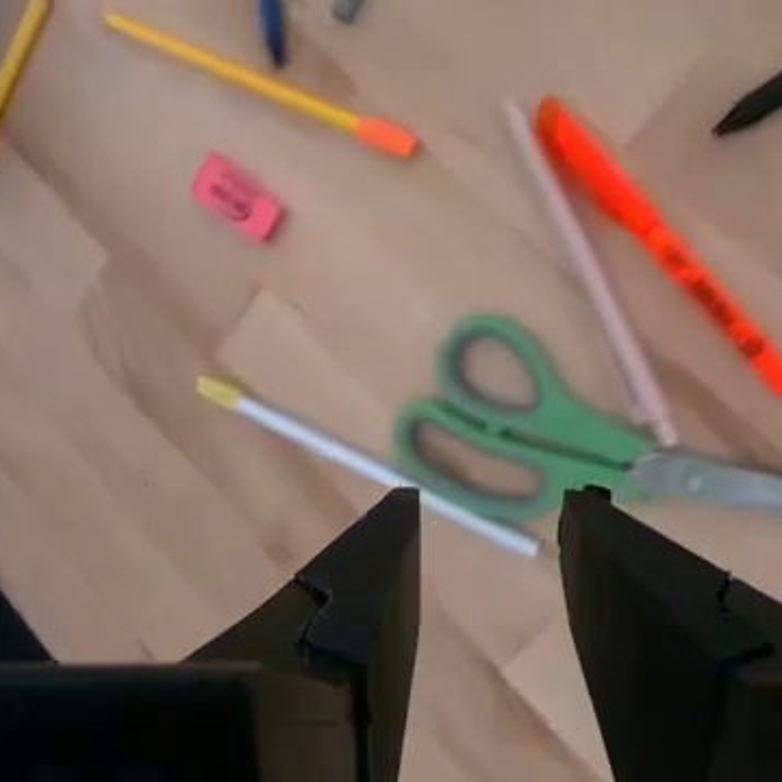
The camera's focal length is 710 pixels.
[request] Suppose the green-handled scissors is to be moved into the pink eraser's column of the photo. Is the needed shift toward the left?
[reply] yes
[request] Which sits closer to the frame's left border: the green-handled scissors or the pink eraser?
[reply] the pink eraser
[request] If rows were numbered upward starting from the bottom edge, which of the pink eraser or the green-handled scissors would be in a lower-numbered row?
[reply] the green-handled scissors
